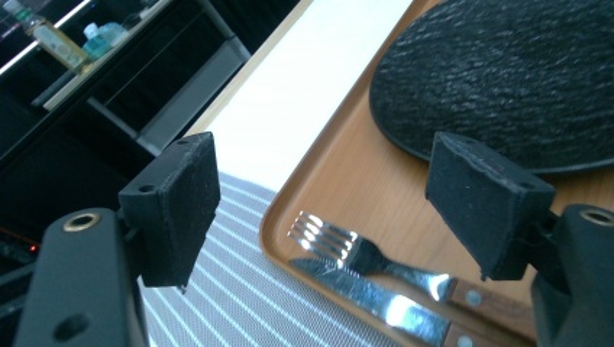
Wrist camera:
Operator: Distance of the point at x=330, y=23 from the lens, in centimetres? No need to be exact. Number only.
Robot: 43
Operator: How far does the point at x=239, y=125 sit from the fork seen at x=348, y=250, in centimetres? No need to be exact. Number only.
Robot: 25
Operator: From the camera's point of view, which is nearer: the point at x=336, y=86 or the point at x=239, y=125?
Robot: point at x=336, y=86
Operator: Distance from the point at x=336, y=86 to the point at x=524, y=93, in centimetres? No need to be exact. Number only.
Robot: 18
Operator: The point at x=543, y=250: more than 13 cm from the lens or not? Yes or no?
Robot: No.
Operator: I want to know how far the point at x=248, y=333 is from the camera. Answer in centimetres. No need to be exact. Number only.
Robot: 21
